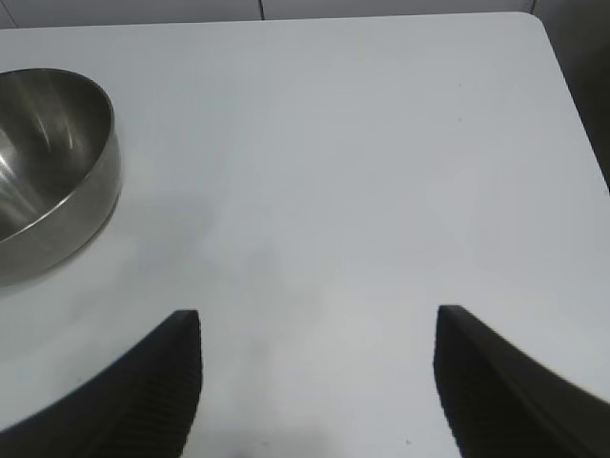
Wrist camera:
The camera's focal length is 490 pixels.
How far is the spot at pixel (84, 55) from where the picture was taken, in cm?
60 cm.
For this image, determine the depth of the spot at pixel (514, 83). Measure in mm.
536 mm.
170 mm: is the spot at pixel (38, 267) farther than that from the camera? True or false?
True.
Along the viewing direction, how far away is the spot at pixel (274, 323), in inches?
14 in.
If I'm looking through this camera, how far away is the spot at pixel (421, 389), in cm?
32 cm.
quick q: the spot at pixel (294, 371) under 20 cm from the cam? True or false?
False.
